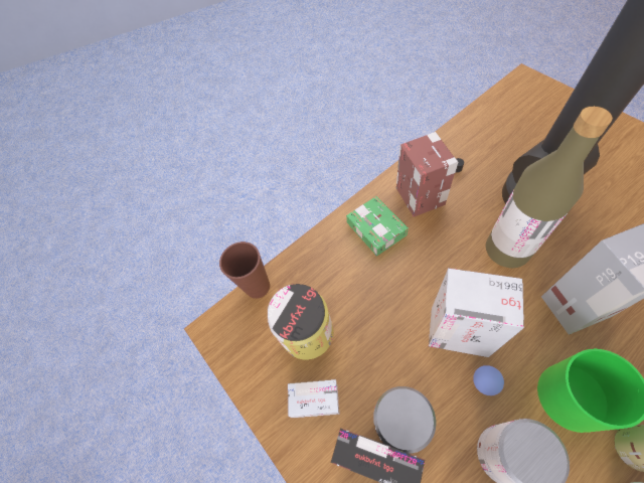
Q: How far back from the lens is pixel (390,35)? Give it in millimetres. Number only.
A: 2462
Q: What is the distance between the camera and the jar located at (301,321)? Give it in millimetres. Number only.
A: 521
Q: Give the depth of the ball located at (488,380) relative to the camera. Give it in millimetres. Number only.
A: 530
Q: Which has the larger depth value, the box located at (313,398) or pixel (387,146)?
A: pixel (387,146)
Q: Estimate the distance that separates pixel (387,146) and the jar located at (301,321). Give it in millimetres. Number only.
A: 1648
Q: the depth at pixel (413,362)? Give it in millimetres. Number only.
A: 591
